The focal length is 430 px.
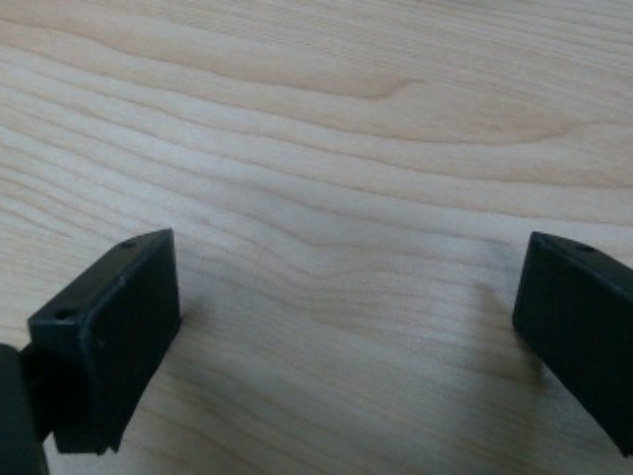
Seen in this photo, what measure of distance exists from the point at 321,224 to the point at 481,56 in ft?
0.276

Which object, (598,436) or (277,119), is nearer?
(598,436)

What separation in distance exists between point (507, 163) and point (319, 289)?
66mm

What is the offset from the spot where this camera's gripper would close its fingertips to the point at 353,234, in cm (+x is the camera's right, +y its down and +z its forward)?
(0.4, -0.7, 0.0)

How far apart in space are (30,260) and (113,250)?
0.046 meters

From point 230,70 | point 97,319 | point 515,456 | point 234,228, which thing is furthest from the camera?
point 230,70

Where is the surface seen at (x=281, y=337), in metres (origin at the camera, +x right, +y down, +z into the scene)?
(-0.008, 0.023, 0.100)

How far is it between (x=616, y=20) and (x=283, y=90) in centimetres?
12.1

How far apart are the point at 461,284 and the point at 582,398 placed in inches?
1.49

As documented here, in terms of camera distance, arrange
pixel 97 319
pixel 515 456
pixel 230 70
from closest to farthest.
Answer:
pixel 97 319, pixel 515 456, pixel 230 70

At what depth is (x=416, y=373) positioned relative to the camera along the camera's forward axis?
9.7 centimetres

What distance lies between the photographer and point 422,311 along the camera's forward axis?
104 mm

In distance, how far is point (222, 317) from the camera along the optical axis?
102 millimetres

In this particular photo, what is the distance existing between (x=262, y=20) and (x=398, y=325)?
0.382 feet

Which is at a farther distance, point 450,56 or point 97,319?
point 450,56

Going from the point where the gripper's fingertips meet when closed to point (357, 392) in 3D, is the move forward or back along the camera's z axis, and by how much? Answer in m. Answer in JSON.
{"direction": "back", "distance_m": 0.018}

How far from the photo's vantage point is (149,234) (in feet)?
0.279

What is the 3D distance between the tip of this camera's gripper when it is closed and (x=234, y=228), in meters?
0.029

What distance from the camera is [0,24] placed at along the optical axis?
5.89 inches

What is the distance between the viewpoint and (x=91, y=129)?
0.128 metres

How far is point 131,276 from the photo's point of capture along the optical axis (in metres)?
0.071

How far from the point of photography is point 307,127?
0.129m

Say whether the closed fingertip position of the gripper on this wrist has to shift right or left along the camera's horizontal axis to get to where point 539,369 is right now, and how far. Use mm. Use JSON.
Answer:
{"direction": "right", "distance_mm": 45}

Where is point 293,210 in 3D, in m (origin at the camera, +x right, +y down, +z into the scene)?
(-0.006, -0.007, 0.116)

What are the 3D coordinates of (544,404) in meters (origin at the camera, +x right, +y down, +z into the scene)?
(0.050, 0.036, 0.094)

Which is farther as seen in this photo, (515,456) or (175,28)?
(175,28)

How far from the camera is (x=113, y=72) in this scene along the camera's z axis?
0.139 metres
